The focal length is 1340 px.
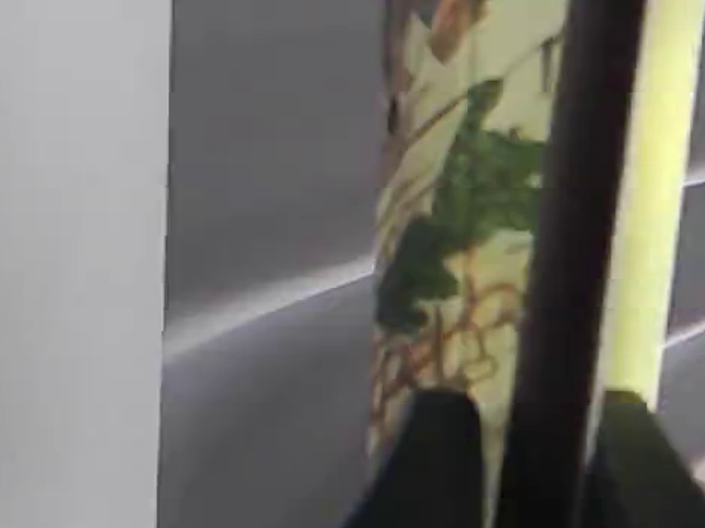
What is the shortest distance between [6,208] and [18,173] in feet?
0.034

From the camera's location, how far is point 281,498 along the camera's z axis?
68.47 inches

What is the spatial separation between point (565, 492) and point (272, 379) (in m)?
1.512

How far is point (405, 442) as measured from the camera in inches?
4.17

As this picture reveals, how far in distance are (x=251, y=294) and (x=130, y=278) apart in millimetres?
997

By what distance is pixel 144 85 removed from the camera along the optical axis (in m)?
0.490

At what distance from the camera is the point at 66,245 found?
450mm

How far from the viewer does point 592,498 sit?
9.9 cm

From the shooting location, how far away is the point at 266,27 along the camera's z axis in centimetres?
130.4

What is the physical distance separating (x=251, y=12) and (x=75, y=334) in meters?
0.857

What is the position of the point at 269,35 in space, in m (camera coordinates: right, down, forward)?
(-0.080, -0.222, 1.308)

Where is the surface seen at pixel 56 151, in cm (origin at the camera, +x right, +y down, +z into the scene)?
(-9.0, -3.5, 42.3)

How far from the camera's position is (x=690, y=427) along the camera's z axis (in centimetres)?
159.6

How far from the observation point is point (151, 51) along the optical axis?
19.39 inches

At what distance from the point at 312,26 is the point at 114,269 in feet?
2.719

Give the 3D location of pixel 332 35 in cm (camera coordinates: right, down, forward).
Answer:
(-2.0, -22.3, 130.3)

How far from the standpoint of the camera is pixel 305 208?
1438 mm
